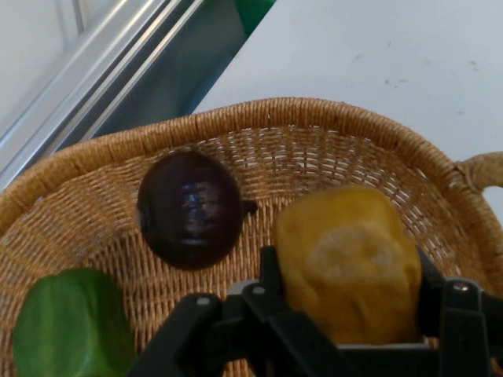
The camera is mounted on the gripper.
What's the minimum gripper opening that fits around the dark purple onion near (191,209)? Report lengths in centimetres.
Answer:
around 7.6 cm
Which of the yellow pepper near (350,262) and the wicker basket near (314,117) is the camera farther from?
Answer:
the wicker basket
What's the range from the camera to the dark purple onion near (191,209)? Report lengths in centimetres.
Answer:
around 29.7 cm
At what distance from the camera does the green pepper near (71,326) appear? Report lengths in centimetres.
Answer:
around 29.1 cm
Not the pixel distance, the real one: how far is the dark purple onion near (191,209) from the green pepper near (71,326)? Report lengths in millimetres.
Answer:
around 101 mm
